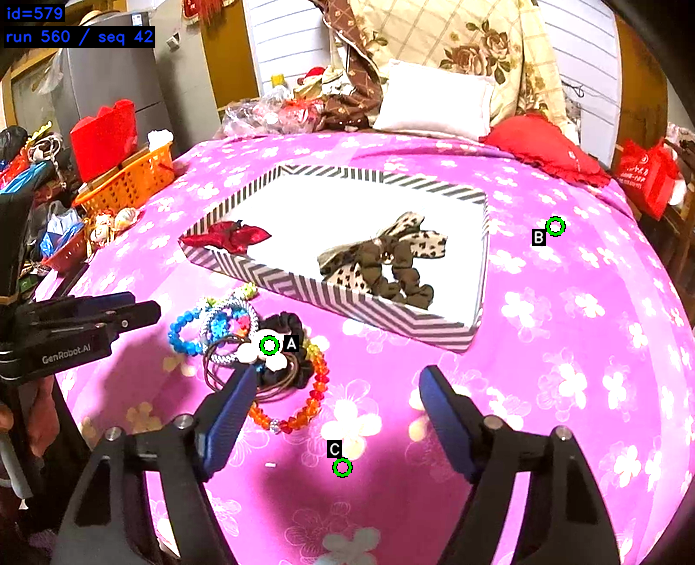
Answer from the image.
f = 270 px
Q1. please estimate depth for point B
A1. roughly 0.285 metres

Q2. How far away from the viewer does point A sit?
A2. roughly 0.188 metres

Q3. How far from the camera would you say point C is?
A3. roughly 0.139 metres

